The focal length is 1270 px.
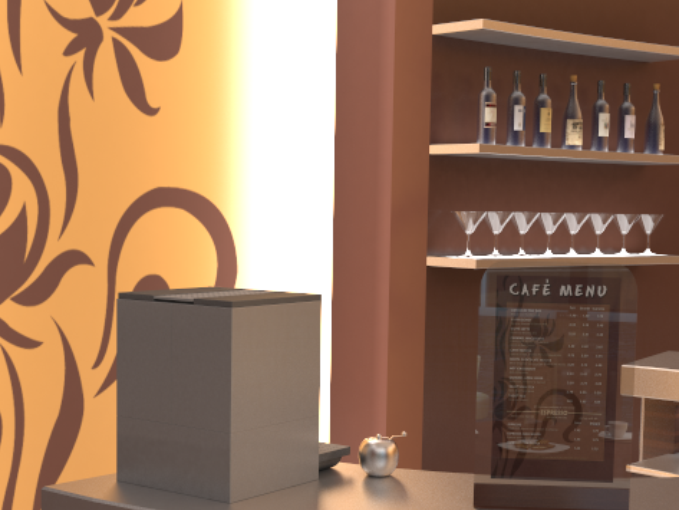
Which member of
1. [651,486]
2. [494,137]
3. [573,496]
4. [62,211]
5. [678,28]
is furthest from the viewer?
[678,28]

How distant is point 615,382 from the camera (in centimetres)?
210

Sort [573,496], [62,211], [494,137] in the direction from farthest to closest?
1. [494,137]
2. [62,211]
3. [573,496]

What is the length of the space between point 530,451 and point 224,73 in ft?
10.6

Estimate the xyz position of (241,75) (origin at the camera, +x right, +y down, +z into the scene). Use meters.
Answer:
(-0.39, -0.72, 5.14)

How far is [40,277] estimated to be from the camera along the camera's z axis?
441 centimetres

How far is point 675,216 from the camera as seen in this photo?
5.75 meters

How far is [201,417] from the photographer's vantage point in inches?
84.5

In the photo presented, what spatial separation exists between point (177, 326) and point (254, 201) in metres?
3.07

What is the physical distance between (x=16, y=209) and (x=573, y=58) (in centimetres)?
240

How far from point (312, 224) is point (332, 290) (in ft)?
2.39

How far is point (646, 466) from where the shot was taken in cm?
388

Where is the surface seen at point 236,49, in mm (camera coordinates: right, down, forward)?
(-411, -813, 5115)

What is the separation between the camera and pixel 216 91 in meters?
5.03

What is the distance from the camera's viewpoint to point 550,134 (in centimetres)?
507

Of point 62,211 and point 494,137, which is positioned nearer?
point 62,211

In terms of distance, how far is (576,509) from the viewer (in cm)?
211

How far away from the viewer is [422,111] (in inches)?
192

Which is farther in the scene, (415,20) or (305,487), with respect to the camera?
(415,20)

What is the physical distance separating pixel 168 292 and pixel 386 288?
372cm

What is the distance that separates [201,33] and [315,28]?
26.5 inches

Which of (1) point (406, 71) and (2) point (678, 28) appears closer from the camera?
(1) point (406, 71)

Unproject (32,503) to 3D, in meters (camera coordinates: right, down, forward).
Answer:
(-1.08, 0.87, 4.41)
